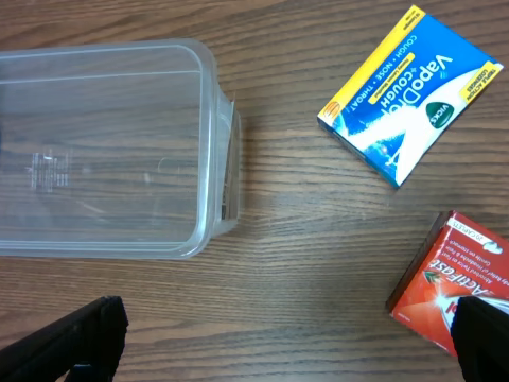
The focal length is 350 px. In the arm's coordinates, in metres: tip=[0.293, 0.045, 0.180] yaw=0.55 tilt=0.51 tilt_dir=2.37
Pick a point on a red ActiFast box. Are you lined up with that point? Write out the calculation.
Red ActiFast box: pixel (468, 263)
Where the gripper would land: (317, 247)
Error right in the image ≈ 0.103 m
Error up in the image ≈ -0.006 m
Image right, in the arm's axes = (cos(yaw), sin(yaw)) = (cos(0.55), sin(0.55)) = (0.853, 0.523)
Image up, in the arm's axes = (-sin(yaw), cos(yaw)) = (-0.523, 0.853)
Move = error right × image right + error up × image up = 0.103 × (0.853, 0.523) + (-0.006) × (-0.523, 0.853) = (0.091, 0.049) m
Goal = tip + move = (0.293, 0.045) + (0.091, 0.049) = (0.384, 0.094) m
Length of the move = √(0.091² + 0.049²) = 0.103 m
Lined up (within 0.02 m)? 0.103 ≥ 0.02, so no
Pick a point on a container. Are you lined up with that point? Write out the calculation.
Container: pixel (109, 184)
Where the gripper would land: (317, 247)
Error right in the image ≈ -0.192 m
Error up in the image ≈ 0.053 m
Image right, in the arm's axes = (cos(yaw), sin(yaw)) = (cos(0.55), sin(0.55)) = (0.853, 0.523)
Image up, in the arm's axes = (-sin(yaw), cos(yaw)) = (-0.523, 0.853)
Move = error right × image right + error up × image up = -0.192 × (0.853, 0.523) + 0.053 × (-0.523, 0.853) = (-0.191, -0.055) m
Goal = tip + move = (0.293, 0.045) + (-0.191, -0.055) = (0.102, -0.010) m
Length of the move = √((-0.191)² + (-0.055)²) = 0.199 m
Lined up (within 0.02 m)? 0.199 ≥ 0.02, so no
